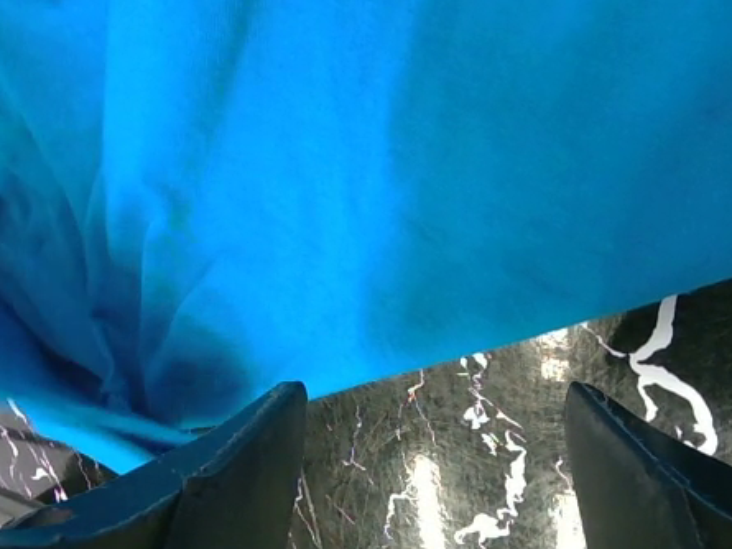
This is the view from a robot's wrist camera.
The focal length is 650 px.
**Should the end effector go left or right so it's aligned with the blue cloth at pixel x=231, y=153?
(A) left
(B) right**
(A)

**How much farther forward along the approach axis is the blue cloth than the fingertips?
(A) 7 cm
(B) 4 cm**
(A)

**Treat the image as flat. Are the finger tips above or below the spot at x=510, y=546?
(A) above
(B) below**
(A)

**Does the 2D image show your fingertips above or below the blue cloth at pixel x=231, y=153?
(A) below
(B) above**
(A)

